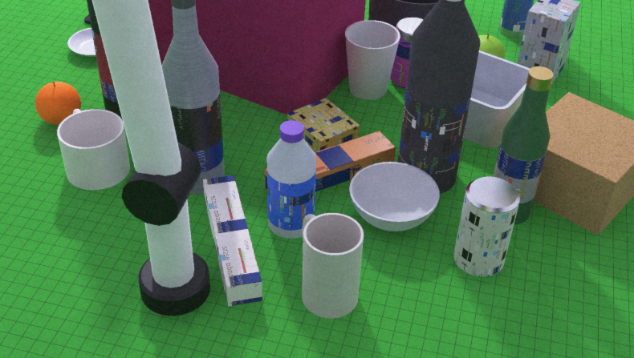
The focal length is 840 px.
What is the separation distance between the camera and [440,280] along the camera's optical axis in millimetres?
1086

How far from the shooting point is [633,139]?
116.4cm

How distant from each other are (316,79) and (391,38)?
5.71 inches

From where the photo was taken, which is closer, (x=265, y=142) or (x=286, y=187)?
(x=286, y=187)

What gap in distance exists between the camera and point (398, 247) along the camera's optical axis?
1.130 metres

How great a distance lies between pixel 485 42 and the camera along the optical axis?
141.3 centimetres

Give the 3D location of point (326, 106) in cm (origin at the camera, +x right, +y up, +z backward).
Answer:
(1.4, 11.3, -131.7)

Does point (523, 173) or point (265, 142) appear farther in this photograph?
point (265, 142)

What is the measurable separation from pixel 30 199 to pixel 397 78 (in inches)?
24.07

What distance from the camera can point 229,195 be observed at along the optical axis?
3.749 feet

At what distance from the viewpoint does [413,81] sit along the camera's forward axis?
1.110 meters

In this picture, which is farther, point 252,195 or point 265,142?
point 265,142

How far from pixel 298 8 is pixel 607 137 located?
0.470 m

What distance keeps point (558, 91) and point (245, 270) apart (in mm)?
673

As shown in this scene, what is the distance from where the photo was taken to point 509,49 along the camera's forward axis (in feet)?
4.969

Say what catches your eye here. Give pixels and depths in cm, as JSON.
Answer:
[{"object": "box", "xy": [325, 125], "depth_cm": 128.1}, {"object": "can", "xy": [485, 226], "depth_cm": 102.9}, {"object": "bottle", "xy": [290, 181], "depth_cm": 107.0}]

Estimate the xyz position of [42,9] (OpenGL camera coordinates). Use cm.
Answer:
(-51.5, 31.9, -157.9)

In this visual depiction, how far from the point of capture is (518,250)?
113.1cm
